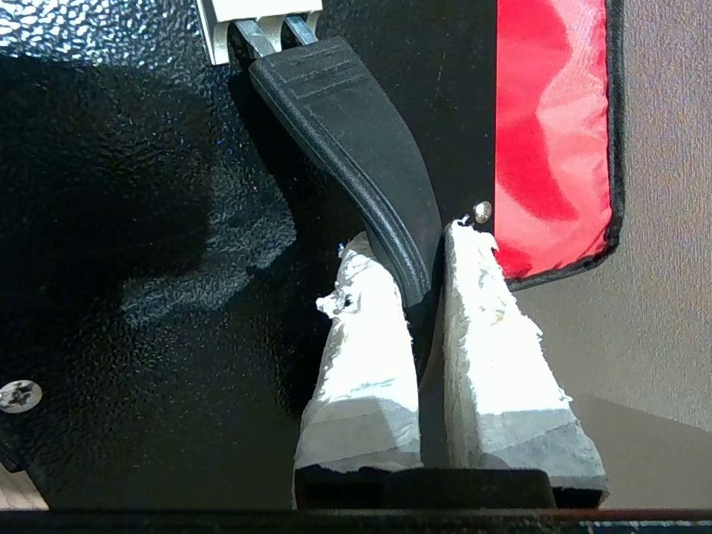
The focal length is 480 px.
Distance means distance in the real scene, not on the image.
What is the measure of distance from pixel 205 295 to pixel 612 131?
28.4cm

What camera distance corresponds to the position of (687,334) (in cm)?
32.2

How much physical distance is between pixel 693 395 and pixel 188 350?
364mm

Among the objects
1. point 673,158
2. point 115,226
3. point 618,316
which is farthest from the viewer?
point 618,316

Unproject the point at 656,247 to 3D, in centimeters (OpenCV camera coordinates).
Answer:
(20.4, -1.3, 31.4)

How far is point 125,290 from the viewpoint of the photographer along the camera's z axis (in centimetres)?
12.3

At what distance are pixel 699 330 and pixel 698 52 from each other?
17.8 centimetres

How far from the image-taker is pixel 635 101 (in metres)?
0.286

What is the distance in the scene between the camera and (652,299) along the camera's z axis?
0.332 m

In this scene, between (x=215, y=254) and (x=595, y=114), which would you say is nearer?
(x=215, y=254)

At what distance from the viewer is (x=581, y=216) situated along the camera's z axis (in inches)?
13.00

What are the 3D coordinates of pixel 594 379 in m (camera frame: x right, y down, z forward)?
(0.210, 0.098, 0.410)

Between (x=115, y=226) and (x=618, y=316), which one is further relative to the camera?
(x=618, y=316)

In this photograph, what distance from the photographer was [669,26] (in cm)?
25.5

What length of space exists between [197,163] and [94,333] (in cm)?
5.0

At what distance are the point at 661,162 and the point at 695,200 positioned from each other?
3.0 centimetres

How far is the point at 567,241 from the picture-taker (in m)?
0.340

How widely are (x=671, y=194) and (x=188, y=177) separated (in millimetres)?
295

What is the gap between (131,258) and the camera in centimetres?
12.2

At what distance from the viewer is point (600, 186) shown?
319mm

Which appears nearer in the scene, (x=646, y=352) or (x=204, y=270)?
(x=204, y=270)

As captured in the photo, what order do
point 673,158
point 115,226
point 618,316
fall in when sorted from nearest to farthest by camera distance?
point 115,226, point 673,158, point 618,316

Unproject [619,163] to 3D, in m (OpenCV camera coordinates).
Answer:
(0.176, -0.069, 0.311)
